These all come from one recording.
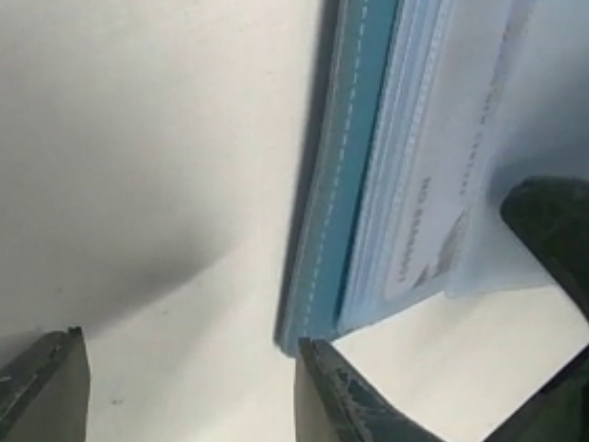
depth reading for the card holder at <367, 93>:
6.5 inches
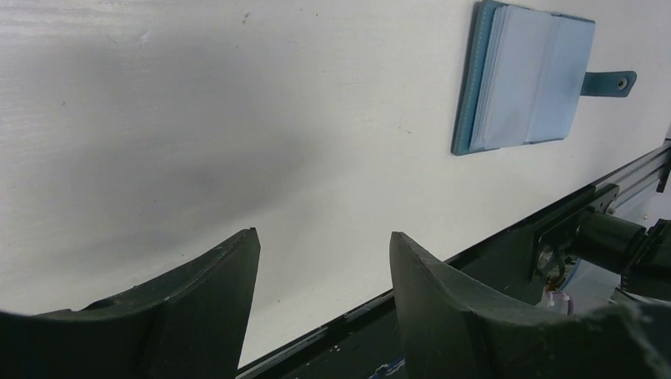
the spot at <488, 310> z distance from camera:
2.6 inches
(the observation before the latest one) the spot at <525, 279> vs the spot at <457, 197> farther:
the spot at <525, 279>
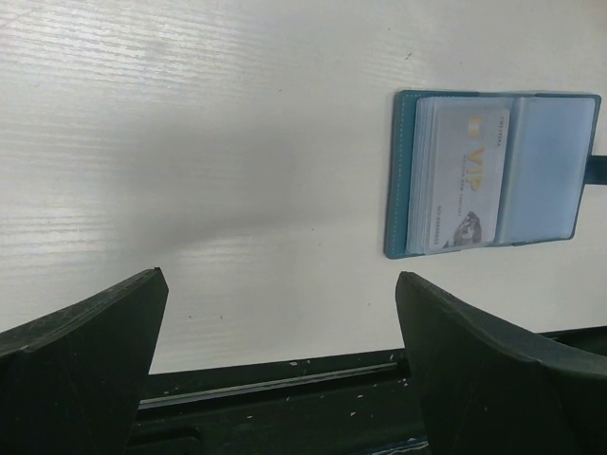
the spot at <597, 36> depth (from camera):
10.9 inches
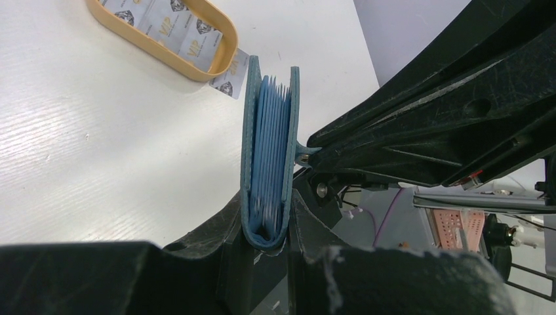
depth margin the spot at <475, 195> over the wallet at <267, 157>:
24.9 inches
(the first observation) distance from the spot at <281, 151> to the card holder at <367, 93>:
0.7 inches
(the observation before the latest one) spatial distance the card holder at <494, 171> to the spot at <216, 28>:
7.3 inches
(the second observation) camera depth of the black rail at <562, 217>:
16.4 inches
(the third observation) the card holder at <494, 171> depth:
10.4 inches
